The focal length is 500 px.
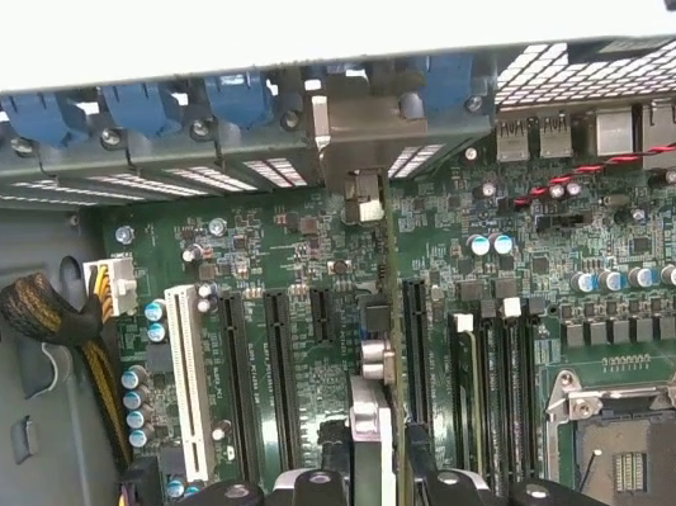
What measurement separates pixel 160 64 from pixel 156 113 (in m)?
0.032

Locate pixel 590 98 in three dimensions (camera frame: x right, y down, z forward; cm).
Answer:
(9.2, -5.6, 18.2)

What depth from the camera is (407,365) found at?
0.222m

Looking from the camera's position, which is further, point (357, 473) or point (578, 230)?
point (578, 230)

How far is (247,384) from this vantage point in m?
0.223

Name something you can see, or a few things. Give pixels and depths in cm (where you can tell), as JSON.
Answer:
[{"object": "gpu", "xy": [372, 344]}, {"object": "motherboard", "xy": [549, 258], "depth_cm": 22.1}]

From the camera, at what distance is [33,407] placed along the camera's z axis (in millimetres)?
176

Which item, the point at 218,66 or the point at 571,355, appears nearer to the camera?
the point at 218,66

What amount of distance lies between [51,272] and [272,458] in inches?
4.86

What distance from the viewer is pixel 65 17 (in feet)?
0.232

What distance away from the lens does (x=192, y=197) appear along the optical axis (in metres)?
0.216

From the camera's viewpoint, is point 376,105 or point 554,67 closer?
point 376,105

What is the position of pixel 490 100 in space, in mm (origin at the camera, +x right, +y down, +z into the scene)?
(34, -34, 113)

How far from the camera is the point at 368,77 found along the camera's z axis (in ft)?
0.359

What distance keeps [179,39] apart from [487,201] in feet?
0.567

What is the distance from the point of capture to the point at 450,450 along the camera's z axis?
22.4 centimetres

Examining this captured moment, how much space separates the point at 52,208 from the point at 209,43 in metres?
0.153

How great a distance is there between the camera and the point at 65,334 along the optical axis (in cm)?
16.3
